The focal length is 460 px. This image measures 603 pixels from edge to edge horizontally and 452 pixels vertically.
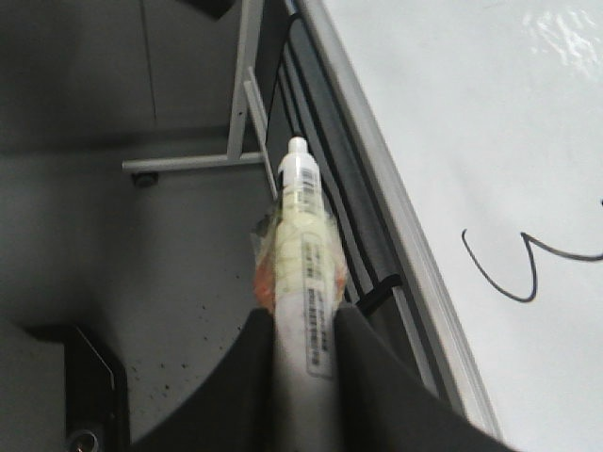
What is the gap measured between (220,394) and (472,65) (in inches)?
13.34

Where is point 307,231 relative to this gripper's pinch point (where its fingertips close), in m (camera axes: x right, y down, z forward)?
(0.000, -0.028, 0.010)

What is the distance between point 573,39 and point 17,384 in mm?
765

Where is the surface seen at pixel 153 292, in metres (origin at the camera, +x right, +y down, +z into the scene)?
(-0.368, 0.184, 1.118)

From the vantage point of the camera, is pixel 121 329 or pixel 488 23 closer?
pixel 488 23

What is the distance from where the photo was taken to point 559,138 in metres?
0.300

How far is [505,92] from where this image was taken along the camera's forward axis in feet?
1.082

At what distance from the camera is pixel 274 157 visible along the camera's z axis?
797 mm

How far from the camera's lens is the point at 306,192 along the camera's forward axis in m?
0.140

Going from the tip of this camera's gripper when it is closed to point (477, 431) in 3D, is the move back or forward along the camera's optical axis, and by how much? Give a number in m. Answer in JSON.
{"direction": "back", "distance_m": 0.052}

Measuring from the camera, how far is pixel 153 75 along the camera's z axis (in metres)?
1.046

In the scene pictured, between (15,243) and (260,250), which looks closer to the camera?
(260,250)

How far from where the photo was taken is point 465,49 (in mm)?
356

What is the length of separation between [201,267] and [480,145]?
94.2cm

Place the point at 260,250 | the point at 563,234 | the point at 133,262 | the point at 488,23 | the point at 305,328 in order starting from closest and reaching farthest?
the point at 305,328 → the point at 260,250 → the point at 563,234 → the point at 488,23 → the point at 133,262

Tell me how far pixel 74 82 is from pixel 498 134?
0.977 meters

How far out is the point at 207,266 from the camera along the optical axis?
1177 mm

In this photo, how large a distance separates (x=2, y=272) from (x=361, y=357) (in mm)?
1208

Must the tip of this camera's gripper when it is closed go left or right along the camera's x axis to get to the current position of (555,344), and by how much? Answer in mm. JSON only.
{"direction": "right", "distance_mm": 152}

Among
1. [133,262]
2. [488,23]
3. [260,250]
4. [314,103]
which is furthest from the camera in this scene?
[133,262]

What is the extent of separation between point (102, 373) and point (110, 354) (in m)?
0.110

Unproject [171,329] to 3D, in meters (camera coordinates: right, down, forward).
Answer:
(-0.313, 0.265, 1.085)

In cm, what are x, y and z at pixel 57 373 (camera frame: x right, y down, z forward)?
(-42.9, 27.3, 80.8)

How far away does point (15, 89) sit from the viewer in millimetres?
1008

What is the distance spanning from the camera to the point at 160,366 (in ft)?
3.414

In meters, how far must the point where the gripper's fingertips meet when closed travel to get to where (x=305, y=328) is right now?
0.017

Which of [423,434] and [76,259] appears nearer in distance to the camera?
[423,434]
